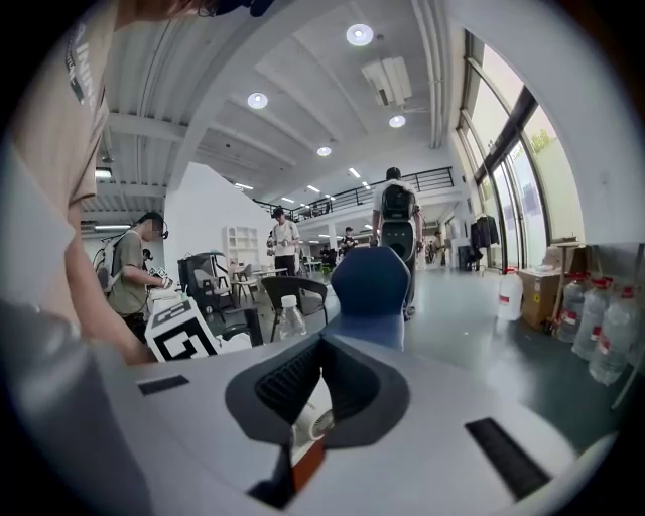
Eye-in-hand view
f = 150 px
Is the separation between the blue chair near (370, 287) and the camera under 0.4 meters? Nope
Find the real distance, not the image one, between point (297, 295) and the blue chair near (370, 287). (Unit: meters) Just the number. 0.51
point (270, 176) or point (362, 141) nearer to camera point (362, 141)
